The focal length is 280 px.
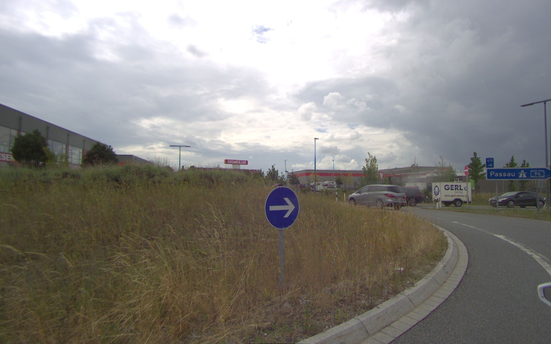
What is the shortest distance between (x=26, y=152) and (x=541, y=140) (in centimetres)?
4826

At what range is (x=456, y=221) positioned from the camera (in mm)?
10940

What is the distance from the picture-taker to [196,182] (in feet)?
29.6

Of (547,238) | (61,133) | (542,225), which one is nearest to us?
(547,238)

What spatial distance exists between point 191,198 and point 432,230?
5947 mm

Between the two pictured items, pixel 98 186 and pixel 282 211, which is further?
pixel 98 186

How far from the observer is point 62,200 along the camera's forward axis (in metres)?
5.84

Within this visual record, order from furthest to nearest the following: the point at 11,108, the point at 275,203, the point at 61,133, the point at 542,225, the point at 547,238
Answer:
1. the point at 61,133
2. the point at 11,108
3. the point at 542,225
4. the point at 547,238
5. the point at 275,203

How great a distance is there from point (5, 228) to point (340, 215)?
7.79m

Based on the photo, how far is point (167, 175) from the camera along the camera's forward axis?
9.98 m

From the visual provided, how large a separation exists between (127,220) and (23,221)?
1.73 meters

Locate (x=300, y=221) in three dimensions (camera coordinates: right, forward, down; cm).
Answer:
(60, 731, 118)

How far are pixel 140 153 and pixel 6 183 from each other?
10.8 ft

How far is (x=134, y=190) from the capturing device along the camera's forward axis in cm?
700

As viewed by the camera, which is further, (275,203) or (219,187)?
(219,187)

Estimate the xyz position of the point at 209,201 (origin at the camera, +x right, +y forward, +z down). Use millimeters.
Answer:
(-1755, 7239, 681)

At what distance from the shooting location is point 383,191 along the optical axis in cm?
1810

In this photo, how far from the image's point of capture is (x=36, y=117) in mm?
44545

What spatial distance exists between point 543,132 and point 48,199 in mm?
25627

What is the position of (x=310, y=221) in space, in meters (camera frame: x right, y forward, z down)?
(0.80, 6.98, 1.12)

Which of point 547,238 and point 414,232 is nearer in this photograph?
point 414,232

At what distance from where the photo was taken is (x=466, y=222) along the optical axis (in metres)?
10.7

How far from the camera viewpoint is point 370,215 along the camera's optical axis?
35.0 ft
